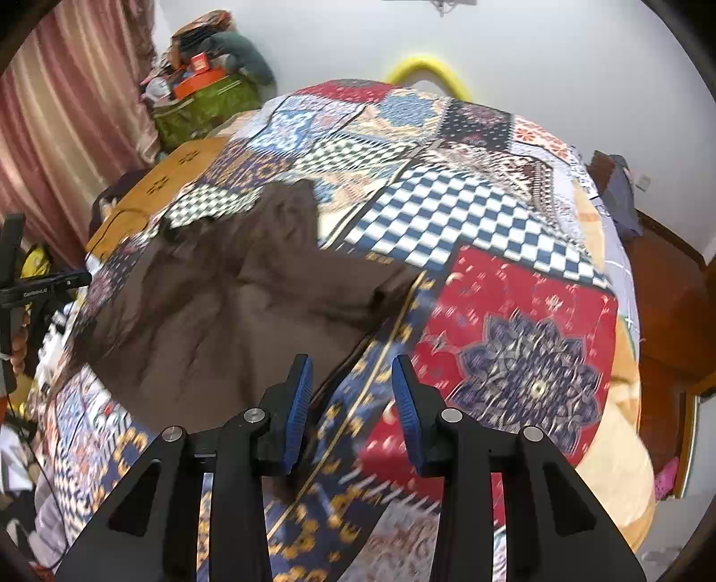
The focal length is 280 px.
What distance is the point at 432,235 from the camera at?
23.0 cm
Report the depth value at the point at 254,433.
7.0 cm
how far away is the point at 279,395 from the camera in this shot
8.9 cm
How far off is the point at 442,434 from whoever took this picture?
7.0 cm
dist the point at 432,235 to the point at 481,177?
12.1 cm
How far is the point at 420,451 from where the picture was taken?
6.5 cm
